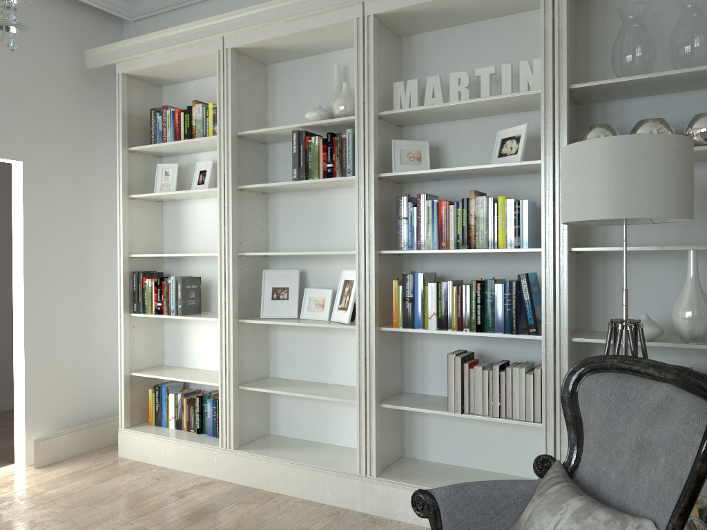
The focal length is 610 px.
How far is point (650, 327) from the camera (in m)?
2.601
